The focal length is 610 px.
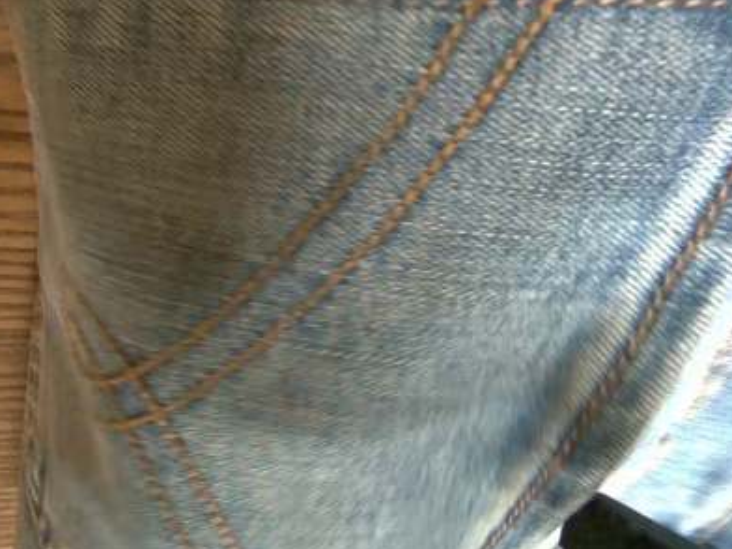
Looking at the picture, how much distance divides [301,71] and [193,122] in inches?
0.81

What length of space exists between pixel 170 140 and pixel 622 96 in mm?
82

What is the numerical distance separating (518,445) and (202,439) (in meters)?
0.08

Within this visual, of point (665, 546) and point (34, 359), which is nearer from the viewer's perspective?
point (665, 546)

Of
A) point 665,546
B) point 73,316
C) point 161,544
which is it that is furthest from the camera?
point 161,544

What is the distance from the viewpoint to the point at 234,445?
0.449 ft

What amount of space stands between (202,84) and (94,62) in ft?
0.06

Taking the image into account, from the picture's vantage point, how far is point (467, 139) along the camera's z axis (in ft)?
0.37

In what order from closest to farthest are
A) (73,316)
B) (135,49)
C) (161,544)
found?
(135,49) → (73,316) → (161,544)

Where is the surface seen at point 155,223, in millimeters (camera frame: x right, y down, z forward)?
(-40, -10, 112)

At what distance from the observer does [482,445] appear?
0.16m

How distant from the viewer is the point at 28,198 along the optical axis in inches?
5.31

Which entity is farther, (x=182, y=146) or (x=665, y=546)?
(x=182, y=146)

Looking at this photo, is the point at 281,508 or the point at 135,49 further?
the point at 281,508

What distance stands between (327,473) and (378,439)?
15 millimetres

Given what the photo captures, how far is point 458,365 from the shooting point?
5.50 inches

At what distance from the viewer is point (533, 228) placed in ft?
0.41

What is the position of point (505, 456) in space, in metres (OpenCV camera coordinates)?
(0.035, 0.047, 0.160)

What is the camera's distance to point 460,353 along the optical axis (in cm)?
13.8

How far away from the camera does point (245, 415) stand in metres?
0.13

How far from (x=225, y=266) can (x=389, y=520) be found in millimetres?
86

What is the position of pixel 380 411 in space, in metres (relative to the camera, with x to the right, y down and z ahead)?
(0.003, 0.032, 0.141)

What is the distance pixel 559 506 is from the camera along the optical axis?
0.564 feet
